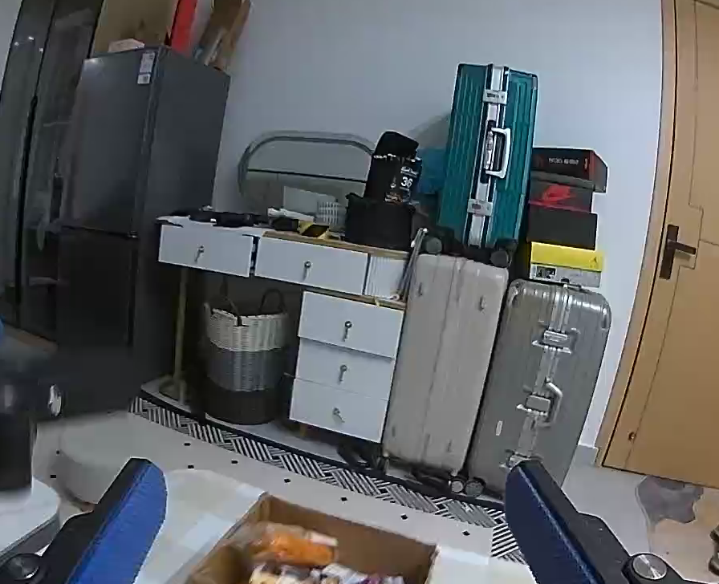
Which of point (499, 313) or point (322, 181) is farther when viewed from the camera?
point (322, 181)

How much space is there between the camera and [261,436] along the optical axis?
1.873 m

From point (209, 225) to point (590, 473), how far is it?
1.993 m

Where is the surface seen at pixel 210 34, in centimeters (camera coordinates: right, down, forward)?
(-74.9, -135.6, 223.2)

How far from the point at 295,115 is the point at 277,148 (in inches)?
7.59

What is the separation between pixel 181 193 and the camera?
7.091 ft

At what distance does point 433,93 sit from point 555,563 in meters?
2.242

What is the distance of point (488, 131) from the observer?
162.0cm

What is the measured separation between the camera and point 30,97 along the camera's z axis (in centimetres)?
217.6

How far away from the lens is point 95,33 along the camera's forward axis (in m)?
1.967

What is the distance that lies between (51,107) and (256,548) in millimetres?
2599

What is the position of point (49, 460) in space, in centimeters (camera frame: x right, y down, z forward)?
(-105.7, 55.3, 136.5)

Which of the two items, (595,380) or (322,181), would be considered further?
(322,181)

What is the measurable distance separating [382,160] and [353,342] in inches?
26.62

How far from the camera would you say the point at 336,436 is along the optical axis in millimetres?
1974

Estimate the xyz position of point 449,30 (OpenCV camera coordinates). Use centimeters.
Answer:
(42.4, -121.6, 203.0)

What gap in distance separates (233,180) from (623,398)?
2157 millimetres

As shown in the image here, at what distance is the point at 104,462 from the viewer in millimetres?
1187

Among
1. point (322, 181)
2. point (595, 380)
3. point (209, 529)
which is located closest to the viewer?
point (209, 529)

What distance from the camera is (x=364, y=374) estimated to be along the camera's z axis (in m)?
1.819

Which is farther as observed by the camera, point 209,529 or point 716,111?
point 716,111

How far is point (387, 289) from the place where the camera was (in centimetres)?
173.4

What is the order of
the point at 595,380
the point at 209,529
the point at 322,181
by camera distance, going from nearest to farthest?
the point at 209,529
the point at 595,380
the point at 322,181
